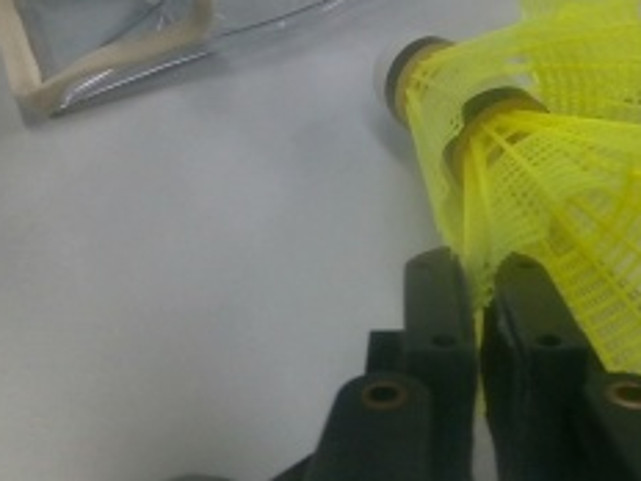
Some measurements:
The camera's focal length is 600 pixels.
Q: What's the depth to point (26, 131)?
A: 21.6 cm.
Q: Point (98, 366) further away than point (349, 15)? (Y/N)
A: N
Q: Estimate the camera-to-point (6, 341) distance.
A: The depth is 16.3 cm.
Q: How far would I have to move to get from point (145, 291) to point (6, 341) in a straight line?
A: Roughly 3.5 cm in a straight line.
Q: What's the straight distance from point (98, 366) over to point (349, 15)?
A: About 14.6 cm, straight-line.
